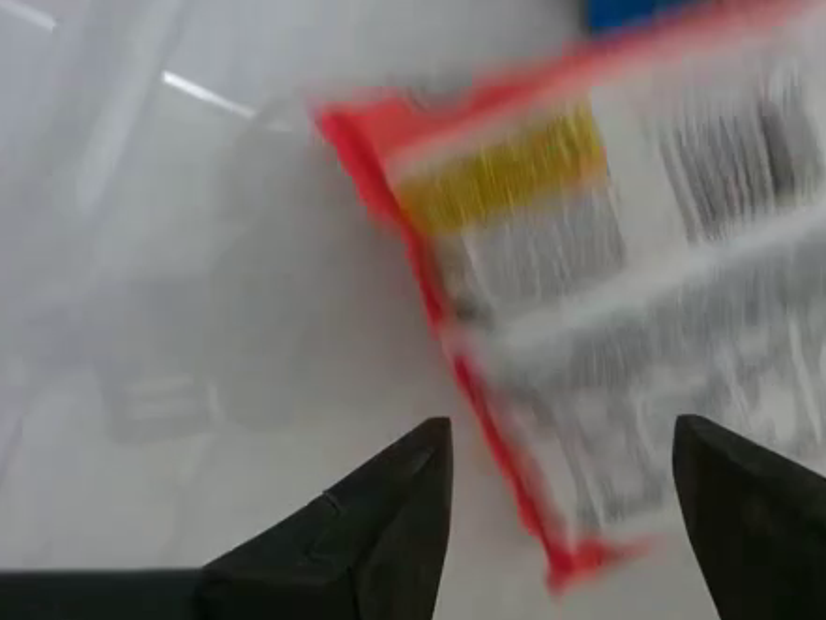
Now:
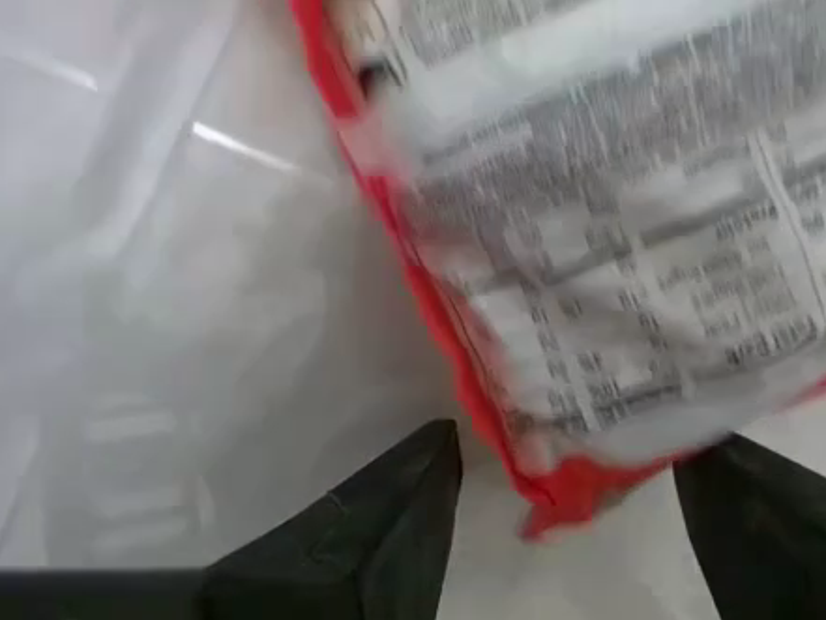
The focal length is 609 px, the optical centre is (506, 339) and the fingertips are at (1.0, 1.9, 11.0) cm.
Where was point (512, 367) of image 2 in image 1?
[551, 486]
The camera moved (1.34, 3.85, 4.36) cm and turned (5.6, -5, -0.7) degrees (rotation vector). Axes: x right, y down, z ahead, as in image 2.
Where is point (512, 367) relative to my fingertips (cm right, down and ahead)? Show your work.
Same point in image 1: (551, 486)
Lens distortion: small
With the camera's turn undone = (551, 486) rotated by (-5.6, 5, 0.7) degrees = (605, 554)
Shift in y = 554 - 367 = 187 px
Pixels from centre = 554 - 339 = 215 px
Depth = (focal length · move down - pixels from centre · move ahead) / shift = (609 · 3.85 - 215 · 4.36) / 187 = (2344.65 - 937.4) / 187 = 1407.25 / 187 = 7.5 cm
Right of the camera = (x - centre x) · depth / focal length = (512 - 506) · 7.5 / 609 = 0.1 cm
Down from the camera = (y - centre y) · depth / focal length = (367 - 339) · 7.5 / 609 = 0.3 cm
From the fingertips = (right, down, depth) - fingertips = (0.1, 0.3, 7.5) - (1.0, 1.9, 11.0) = (-0.9, -1.6, -3.5) cm
Between the fingers? no
